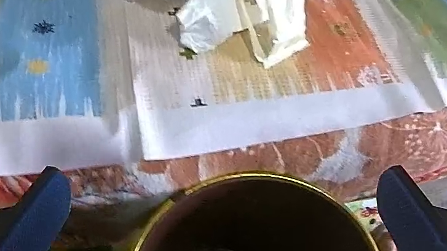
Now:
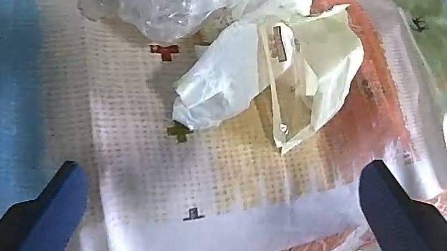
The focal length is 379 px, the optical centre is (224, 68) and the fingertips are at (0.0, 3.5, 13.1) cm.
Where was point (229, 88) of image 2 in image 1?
[211, 14]
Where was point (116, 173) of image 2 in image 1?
[144, 77]
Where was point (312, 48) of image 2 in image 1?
out of view
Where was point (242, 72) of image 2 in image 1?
[220, 6]
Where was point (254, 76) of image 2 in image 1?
[234, 14]
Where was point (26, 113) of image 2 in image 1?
[87, 51]
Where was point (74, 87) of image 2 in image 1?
[119, 35]
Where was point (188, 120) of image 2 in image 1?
[192, 44]
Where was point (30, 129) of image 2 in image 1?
[90, 59]
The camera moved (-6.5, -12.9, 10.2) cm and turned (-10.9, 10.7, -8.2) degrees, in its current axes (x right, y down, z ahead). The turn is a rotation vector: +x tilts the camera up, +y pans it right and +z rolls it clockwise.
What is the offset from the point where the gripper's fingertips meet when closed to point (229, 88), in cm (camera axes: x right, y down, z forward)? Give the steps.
Same point in image 1: (211, 14)
Lens distortion: small
Corrected for the turn = (211, 14) rotated by (10.9, -10.7, 8.2) degrees = (150, -71)
Shift in y = -71 - 88 = -159 px
Pixels from centre = -71 - 68 = -139 px
Depth = (focal length * move down - pixels from centre * move ahead) / shift = (379 * (-12.9) - (-139) * 10.2) / (-159) = (-4889.1 - (-1417.8)) / (-159) = -3471.3 / (-159) = 21.8 cm
Right of the camera = (x - centre x) * depth / focal length = (229 - 224) * 21.8 / 379 = 0.3 cm
Down from the camera = (y - centre y) * depth / focal length = (88 - 68) * 21.8 / 379 = 1.2 cm
From the fingertips = (right, down, depth) - fingertips = (0.3, 1.2, 21.8) - (0.0, 3.5, 13.1) = (0.3, -2.3, 8.7) cm
Between the fingers? no
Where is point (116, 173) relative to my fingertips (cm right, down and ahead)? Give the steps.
Same point in image 1: (144, 77)
Lens distortion: small
Corrected for the turn = (144, 77) rotated by (10.9, -10.7, 8.2) degrees = (69, -15)
Shift in y = -15 - 173 = -188 px
Pixels from centre = -15 - 68 = -83 px
Depth = (focal length * move down - pixels from centre * move ahead) / shift = (379 * (-12.9) - (-83) * 10.2) / (-188) = (-4889.1 - (-846.6)) / (-188) = -4042.5 / (-188) = 21.5 cm
Right of the camera ~ -6.5 cm
Down from the camera ~ 6.4 cm
From the fingertips = (right, down, depth) - fingertips = (-6.5, 6.4, 21.5) - (0.0, 3.5, 13.1) = (-6.5, 2.9, 8.4) cm
Between the fingers? no
